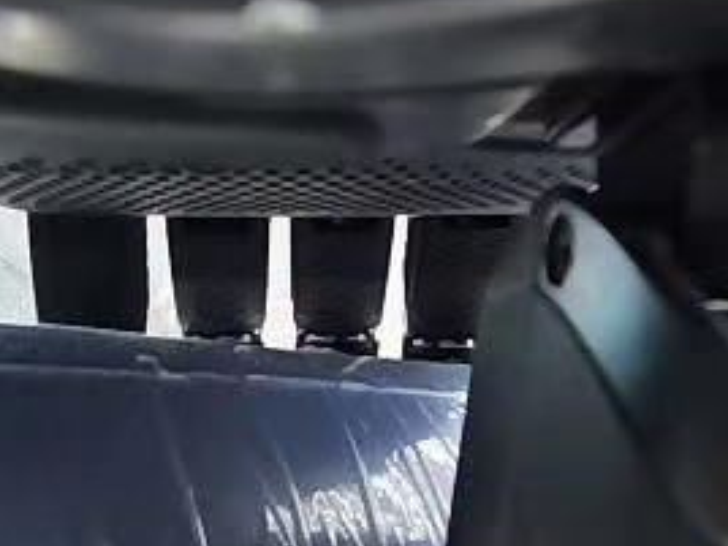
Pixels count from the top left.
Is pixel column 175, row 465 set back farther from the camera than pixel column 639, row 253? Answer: Yep.
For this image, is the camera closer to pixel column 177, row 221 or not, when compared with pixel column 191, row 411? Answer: Nope.
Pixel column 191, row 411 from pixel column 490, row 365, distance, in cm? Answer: 3.3
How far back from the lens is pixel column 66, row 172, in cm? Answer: 7.8
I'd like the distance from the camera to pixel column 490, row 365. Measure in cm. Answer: 6.8
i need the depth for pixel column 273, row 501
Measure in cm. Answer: 8.0
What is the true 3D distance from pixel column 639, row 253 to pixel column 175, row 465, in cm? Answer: 4.8
